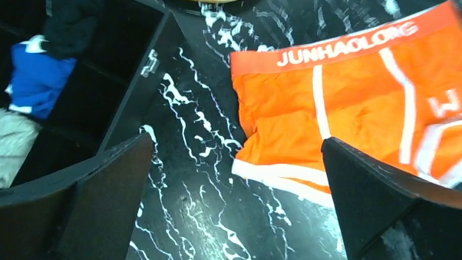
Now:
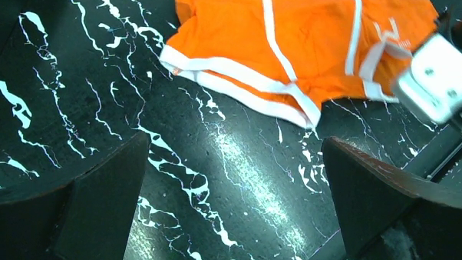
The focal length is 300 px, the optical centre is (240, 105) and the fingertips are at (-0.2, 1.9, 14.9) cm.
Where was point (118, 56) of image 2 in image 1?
[207, 164]
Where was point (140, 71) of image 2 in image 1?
[224, 178]
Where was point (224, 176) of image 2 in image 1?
out of view
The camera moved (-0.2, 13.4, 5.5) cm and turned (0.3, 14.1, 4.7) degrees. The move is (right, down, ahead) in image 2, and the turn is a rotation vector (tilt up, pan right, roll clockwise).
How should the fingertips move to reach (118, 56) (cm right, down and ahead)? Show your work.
Match in image 1: (207, 164)
Lens distortion: small
With the camera's turn undone = (207, 164) rotated by (-0.3, -14.1, -4.7) degrees = (134, 175)
Disparity in y = 175 - 56 = 119 px
Pixels from centre = 175 - 105 = 70 px
Depth = (focal length * move down - pixels from centre * move ahead) / disparity = (300 * 13.4 - 70 * 5.5) / 119 = (4020 - 385) / 119 = 3635 / 119 = 30.5 cm
Right of the camera = (x - centre x) * depth / focal length = (118 - 240) * 30.5 / 300 = -12.4 cm
Down from the camera = (y - centre y) * depth / focal length = (56 - 105) * 30.5 / 300 = -5.0 cm
Offset = (right, down, depth) - fingertips = (-12.4, -5.0, 30.5) - (-0.2, 1.9, 14.9) = (-12.2, -6.9, 15.6) cm
Would the fingertips close on that exact spot? no
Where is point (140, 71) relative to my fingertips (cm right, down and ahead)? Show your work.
Match in image 1: (224, 178)
Lens distortion: small
With the camera's turn undone = (224, 178) rotated by (-0.3, -14.1, -4.7) degrees = (154, 187)
Disparity in y = 187 - 71 = 116 px
Pixels from centre = 187 - 105 = 82 px
Depth = (focal length * move down - pixels from centre * move ahead) / disparity = (300 * 13.4 - 82 * 5.5) / 116 = (4020 - 451) / 116 = 3569 / 116 = 30.8 cm
Right of the camera = (x - centre x) * depth / focal length = (140 - 240) * 30.8 / 300 = -10.3 cm
Down from the camera = (y - centre y) * depth / focal length = (71 - 105) * 30.8 / 300 = -3.5 cm
Offset = (right, down, depth) - fingertips = (-10.3, -3.5, 30.8) - (-0.2, 1.9, 14.9) = (-10.1, -5.4, 15.9) cm
Would the fingertips close on that exact spot? no
